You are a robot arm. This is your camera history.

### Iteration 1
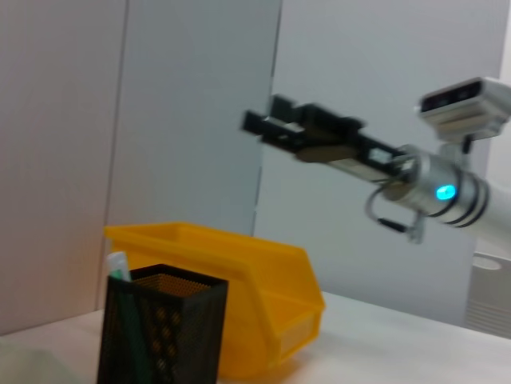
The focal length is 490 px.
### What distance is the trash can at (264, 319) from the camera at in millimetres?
449 mm

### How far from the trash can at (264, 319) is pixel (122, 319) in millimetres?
134 mm

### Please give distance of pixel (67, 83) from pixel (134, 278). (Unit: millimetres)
246 mm

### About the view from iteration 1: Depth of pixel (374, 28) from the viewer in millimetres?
882 mm


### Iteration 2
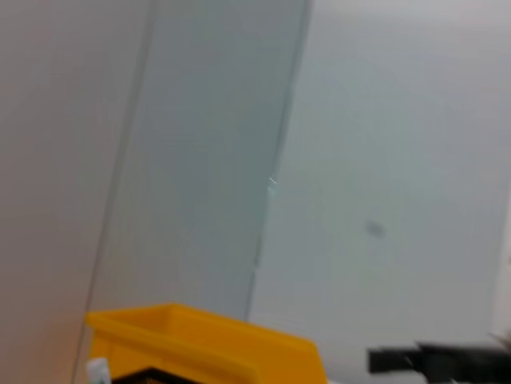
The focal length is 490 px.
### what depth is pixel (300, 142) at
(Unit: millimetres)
907 mm


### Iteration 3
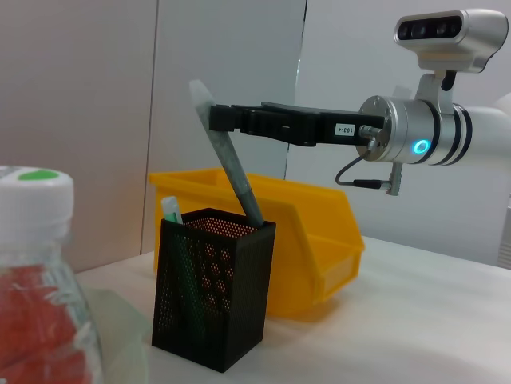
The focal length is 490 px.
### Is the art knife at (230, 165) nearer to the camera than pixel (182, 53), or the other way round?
the art knife at (230, 165)

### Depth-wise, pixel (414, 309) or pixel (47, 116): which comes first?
pixel (47, 116)

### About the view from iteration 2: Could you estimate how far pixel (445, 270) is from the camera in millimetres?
796 mm

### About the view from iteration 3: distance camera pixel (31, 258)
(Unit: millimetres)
138 mm

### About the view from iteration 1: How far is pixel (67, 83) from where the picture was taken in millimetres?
533 mm

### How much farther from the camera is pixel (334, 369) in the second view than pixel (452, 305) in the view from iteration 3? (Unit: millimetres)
254 mm

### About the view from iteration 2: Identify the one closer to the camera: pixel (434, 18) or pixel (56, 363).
pixel (56, 363)

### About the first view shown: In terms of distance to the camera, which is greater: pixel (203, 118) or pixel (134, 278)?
pixel (203, 118)

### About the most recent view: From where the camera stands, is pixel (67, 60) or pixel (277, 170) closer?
pixel (67, 60)

